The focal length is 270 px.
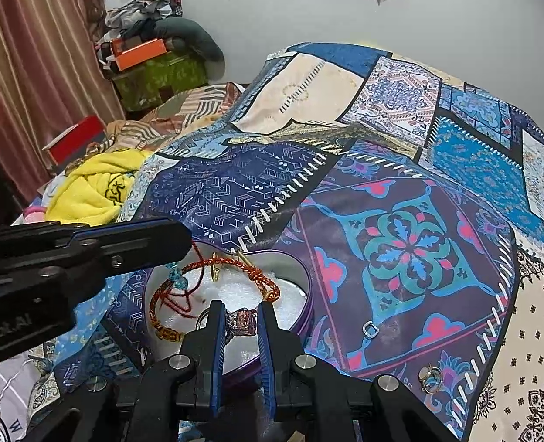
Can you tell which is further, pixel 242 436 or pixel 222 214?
pixel 222 214

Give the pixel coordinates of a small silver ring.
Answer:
(370, 329)

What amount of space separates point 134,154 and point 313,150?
0.362 meters

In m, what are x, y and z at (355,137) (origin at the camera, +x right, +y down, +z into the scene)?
(0.105, -0.104, 0.312)

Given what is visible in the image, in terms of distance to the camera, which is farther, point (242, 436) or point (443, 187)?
point (443, 187)

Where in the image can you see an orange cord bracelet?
(228, 267)

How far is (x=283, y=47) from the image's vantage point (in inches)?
50.74

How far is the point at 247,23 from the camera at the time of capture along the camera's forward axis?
1.242m

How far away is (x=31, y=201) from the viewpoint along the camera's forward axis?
45.34 inches

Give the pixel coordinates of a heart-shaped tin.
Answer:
(295,280)

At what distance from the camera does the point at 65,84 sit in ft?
3.849

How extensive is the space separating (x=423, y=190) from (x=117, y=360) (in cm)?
28.3

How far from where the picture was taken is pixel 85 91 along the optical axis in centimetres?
128.7

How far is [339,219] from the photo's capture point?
0.683 ft

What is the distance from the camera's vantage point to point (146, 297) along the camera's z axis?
144mm

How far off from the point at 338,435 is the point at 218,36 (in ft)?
5.976

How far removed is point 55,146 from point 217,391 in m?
1.227

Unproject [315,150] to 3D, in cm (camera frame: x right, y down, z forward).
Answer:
(4.8, -7.6, 28.2)

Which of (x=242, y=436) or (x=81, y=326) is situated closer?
(x=242, y=436)

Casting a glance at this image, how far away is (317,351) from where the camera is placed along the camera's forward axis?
14.8cm
